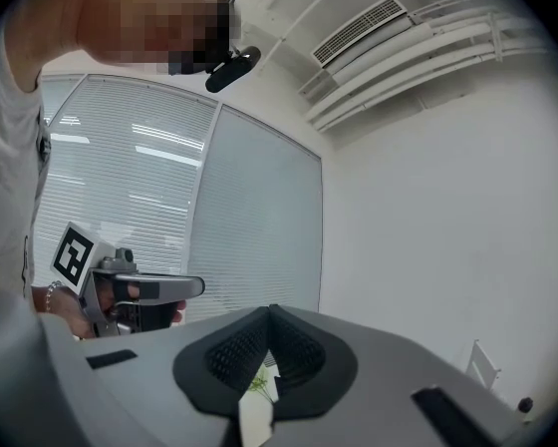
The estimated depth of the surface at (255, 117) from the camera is 106.1 cm.
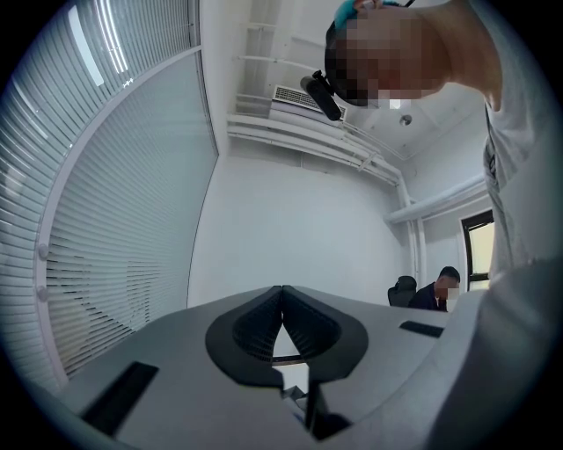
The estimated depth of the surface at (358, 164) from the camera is 179.2 cm.
